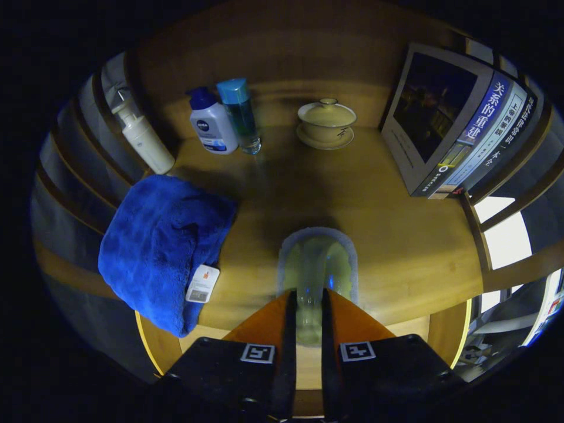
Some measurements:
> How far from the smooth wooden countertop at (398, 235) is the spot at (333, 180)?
roughly 12 cm
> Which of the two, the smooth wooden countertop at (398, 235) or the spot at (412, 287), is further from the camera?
the smooth wooden countertop at (398, 235)
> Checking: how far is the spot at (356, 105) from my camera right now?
roughly 27 cm
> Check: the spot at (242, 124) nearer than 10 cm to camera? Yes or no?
no
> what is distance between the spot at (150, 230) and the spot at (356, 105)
roughly 37 cm
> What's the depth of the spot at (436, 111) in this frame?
roughly 13 cm
